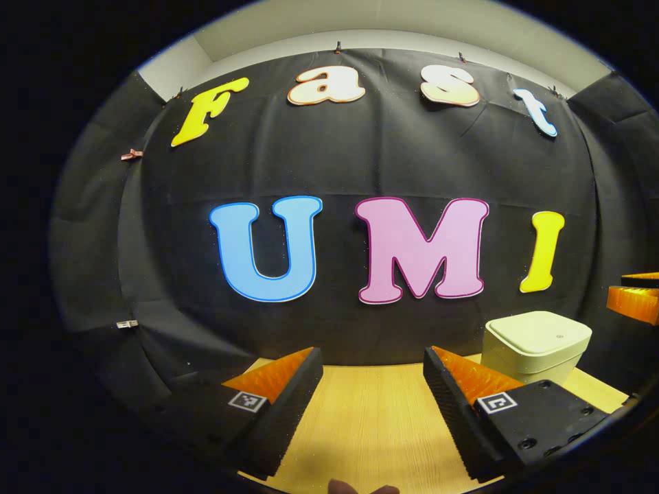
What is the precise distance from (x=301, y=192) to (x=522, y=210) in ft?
2.047

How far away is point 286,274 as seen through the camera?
0.556 meters

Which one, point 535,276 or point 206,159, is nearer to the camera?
point 535,276

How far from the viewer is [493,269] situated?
0.474 metres

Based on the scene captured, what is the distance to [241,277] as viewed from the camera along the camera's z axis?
578mm

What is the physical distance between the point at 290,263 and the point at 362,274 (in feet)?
0.605

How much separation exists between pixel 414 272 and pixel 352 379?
43.3 centimetres

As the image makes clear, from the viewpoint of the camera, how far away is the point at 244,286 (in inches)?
22.89

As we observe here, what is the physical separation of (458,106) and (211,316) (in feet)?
3.639

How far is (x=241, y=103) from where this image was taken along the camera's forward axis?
57.9cm

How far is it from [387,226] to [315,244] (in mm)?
184

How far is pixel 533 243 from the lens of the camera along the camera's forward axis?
440mm

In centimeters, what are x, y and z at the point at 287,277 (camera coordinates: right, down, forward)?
(-11.0, 8.9, 56.1)

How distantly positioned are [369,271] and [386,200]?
0.672 ft

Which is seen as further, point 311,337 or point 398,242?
point 311,337

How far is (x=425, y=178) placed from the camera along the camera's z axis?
0.494m

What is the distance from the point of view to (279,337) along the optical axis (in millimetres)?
630

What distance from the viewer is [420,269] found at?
0.512 m

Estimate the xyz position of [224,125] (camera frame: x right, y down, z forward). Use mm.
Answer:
(-384, -465, 584)

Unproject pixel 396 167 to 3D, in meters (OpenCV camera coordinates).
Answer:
(0.162, -0.233, 0.506)
